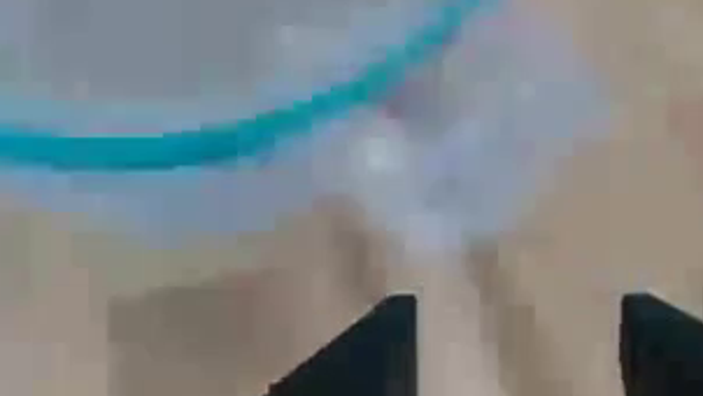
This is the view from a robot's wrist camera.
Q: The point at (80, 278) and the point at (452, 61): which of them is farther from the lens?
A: The point at (452, 61).
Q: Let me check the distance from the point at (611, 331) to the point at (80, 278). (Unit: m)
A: 0.143 m.
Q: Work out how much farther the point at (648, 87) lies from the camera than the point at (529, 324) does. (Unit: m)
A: 0.039 m.
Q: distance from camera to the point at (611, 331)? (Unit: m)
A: 0.206 m.
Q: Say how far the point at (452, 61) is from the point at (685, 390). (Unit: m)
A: 0.180 m.
